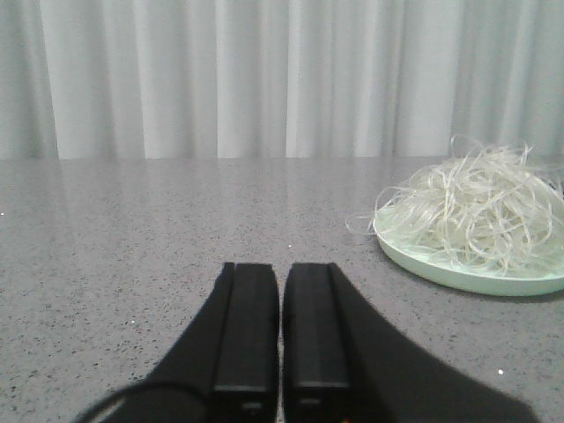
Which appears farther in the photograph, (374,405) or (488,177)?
(488,177)

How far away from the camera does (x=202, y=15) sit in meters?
0.737

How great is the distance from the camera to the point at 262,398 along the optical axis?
0.071 metres

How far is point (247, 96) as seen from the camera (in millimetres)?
782

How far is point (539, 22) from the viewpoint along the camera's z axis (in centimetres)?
76.4

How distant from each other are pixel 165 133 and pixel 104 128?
0.373 ft

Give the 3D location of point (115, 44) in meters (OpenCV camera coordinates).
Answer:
(-0.288, -0.255, 0.751)

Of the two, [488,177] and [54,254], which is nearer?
[488,177]

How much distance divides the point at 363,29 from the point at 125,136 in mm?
468

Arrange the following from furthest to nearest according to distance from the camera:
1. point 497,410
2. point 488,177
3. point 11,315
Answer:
point 488,177
point 11,315
point 497,410

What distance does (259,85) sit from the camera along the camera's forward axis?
0.784 m

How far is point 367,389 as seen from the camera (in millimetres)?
69

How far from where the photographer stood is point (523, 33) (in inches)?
29.75

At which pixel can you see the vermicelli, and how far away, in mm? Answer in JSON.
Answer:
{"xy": [476, 206], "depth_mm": 363}

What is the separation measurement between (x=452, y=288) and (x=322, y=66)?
538 mm

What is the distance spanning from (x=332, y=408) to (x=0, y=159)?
89.1 centimetres

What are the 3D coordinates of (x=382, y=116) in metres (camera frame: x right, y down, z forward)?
(0.187, -0.140, 0.807)

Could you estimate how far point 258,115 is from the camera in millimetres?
801
